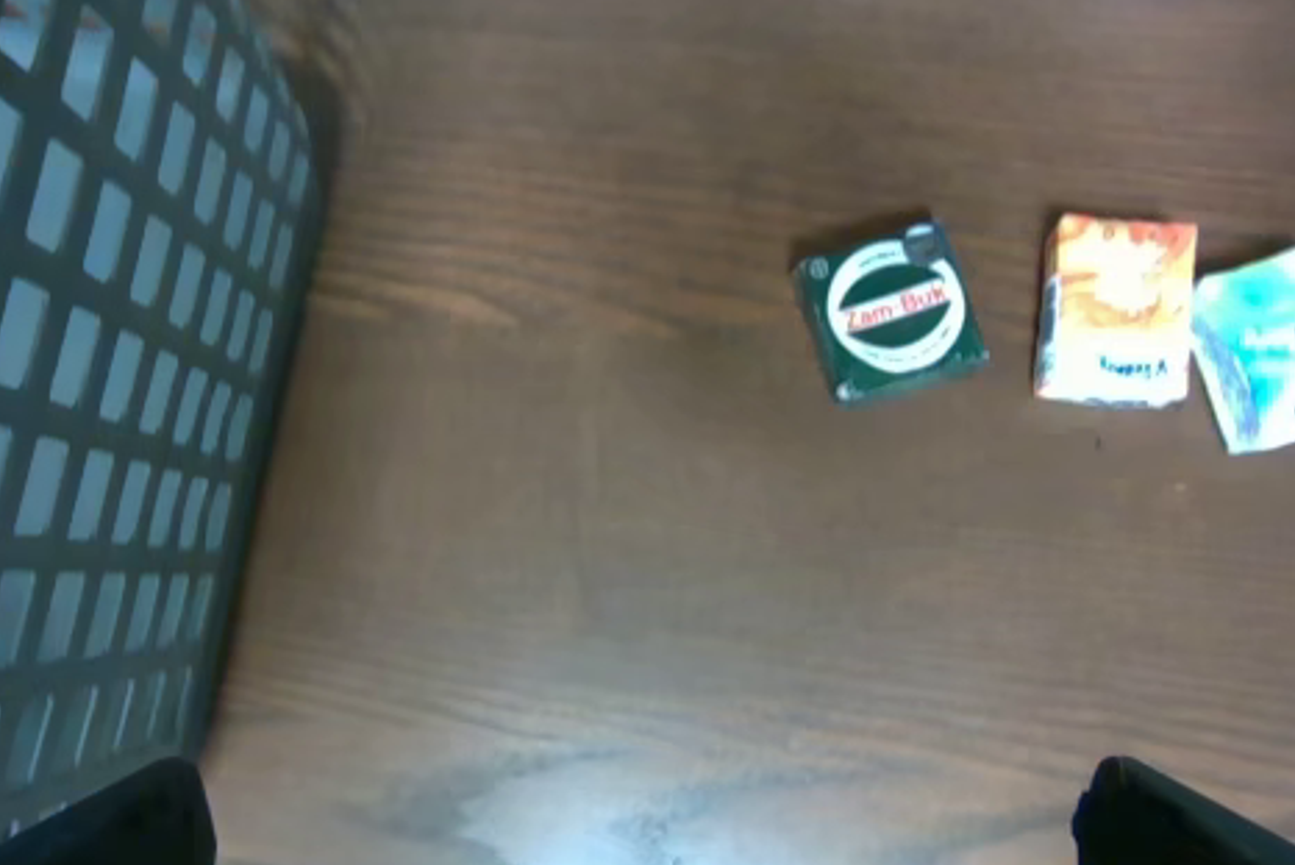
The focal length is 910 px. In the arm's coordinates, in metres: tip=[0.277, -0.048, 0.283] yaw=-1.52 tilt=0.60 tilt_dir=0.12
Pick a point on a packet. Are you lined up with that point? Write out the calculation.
Packet: pixel (1285, 365)
Going straight down, the gripper lands at: (662, 672)
Error right in the image ≈ 0.244 m
Error up in the image ≈ 0.124 m
Image right, in the arm's axes = (cos(yaw), sin(yaw)) = (cos(-1.52), sin(-1.52)) = (0.051, -0.999)
Image up, in the arm's axes = (-sin(yaw), cos(yaw)) = (0.999, 0.051)
Move = error right * image right + error up * image up = 0.244 * (0.051, -0.999) + 0.124 * (0.999, 0.051) = (0.136, -0.237) m
Target = tip + move = (0.277, -0.048) + (0.136, -0.237) = (0.413, -0.285) m
Length of the move = sqrt(0.136^2 + (-0.237)^2) = 0.273 m
Lined up (within 0.02 m)? 0.273 >= 0.02, so no
